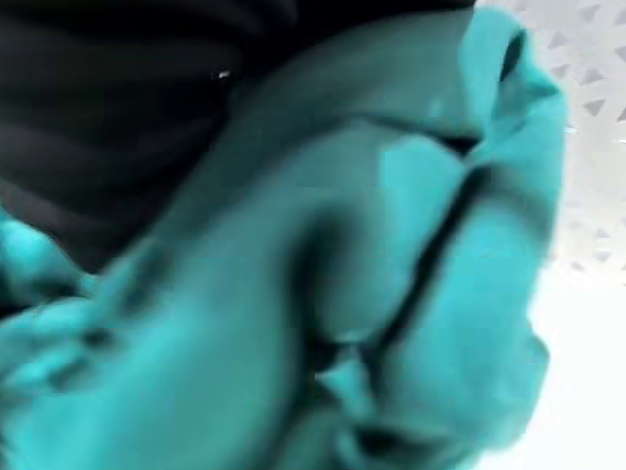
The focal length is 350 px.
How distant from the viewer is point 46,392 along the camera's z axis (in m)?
0.079

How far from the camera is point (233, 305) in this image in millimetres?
73

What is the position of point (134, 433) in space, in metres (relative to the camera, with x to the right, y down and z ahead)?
(-0.038, 0.042, 0.070)

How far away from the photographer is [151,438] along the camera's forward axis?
7.0 cm

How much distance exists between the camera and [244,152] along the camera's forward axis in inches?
2.59

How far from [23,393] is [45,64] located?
0.080 m

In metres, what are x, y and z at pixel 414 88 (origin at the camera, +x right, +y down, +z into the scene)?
(0.021, -0.031, 0.078)

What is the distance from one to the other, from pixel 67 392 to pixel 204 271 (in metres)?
0.043

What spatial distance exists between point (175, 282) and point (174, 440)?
0.111ft

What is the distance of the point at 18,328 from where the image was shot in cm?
9.5

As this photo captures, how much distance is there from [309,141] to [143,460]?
7.6 cm

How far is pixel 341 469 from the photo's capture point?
0.241 feet

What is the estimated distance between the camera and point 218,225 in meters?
0.073

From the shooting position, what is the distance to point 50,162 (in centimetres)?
8.1

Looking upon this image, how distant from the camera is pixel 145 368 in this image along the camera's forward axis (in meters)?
0.071

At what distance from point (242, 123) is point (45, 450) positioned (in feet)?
0.282

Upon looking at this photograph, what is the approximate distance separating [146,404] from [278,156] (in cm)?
5.8

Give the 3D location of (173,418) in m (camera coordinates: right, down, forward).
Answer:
(-0.030, 0.039, 0.071)
